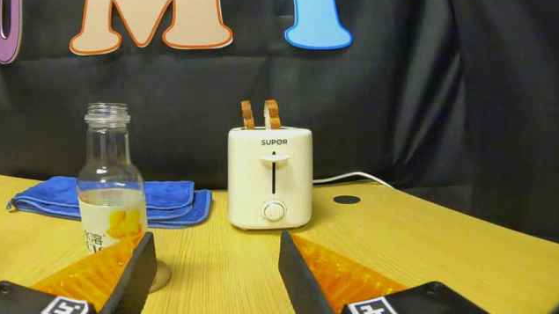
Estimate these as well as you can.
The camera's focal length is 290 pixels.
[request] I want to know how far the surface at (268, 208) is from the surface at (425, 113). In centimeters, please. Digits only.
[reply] 53.0
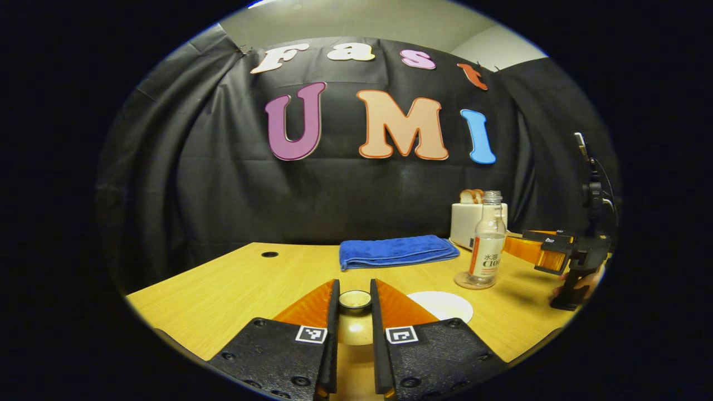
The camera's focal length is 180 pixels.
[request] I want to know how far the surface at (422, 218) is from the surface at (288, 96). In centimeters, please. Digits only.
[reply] 71.9
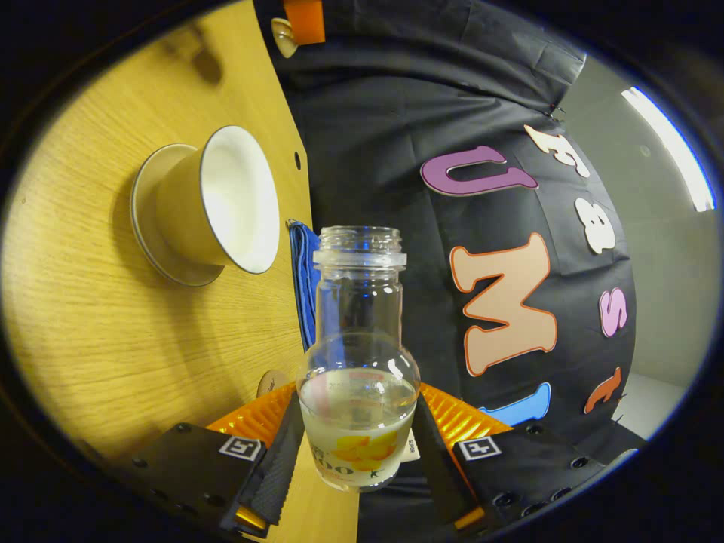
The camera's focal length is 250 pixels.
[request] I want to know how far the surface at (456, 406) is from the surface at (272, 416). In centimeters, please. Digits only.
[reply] 9.0
